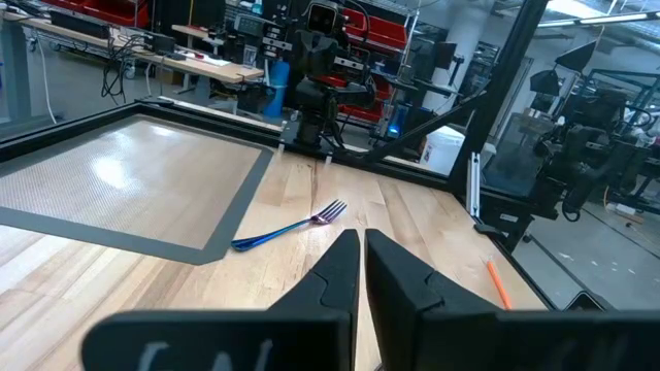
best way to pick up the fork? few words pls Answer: Grasp the handle, avoid the tines
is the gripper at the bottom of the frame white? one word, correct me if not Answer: Black
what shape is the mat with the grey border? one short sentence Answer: It's a flat rectangle.
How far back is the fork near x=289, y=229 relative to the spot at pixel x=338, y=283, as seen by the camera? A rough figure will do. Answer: about 376 mm
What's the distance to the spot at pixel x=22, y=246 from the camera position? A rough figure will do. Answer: about 296 mm
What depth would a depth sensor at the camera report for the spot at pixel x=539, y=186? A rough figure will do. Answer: about 775 mm
